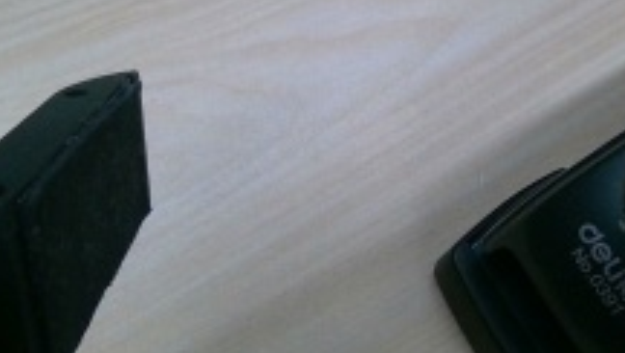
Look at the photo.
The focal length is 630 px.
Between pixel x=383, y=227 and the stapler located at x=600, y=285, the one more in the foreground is the stapler located at x=600, y=285.
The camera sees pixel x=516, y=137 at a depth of 7.3 in.
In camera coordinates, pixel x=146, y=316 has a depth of 6.5 in.
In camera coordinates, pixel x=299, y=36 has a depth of 7.7 in.
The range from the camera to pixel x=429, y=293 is 6.7 in.
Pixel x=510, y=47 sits 7.8 in from the camera.
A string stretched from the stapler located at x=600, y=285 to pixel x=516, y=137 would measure 2.6 in.
